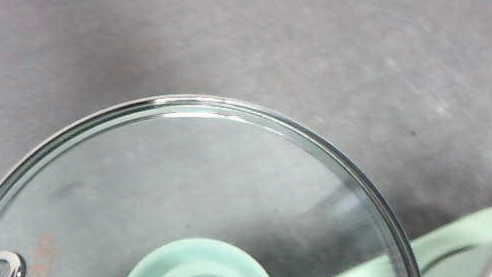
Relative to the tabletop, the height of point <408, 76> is 0.00 m.
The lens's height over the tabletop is 0.37 m.
